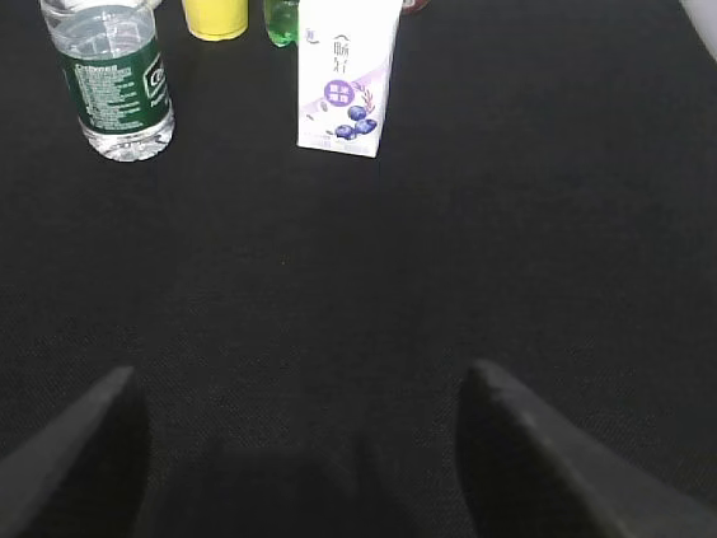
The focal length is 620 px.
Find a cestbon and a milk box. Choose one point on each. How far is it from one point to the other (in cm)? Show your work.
Cestbon: at (108, 76), depth ~ 32.5 cm
Milk box: at (347, 76), depth ~ 32.4 cm
Difference in the image plane ~ 12.4 cm
Depth difference = 32.5 - 32.4 = 0.1 cm
Distance = sqrt(difference in the image plane**2 + depth difference**2) = sqrt(12.4**2 + 0.1**2) = 12.4 cm
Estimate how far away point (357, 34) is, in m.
0.30
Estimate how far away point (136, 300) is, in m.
0.31
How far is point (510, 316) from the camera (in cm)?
30.0
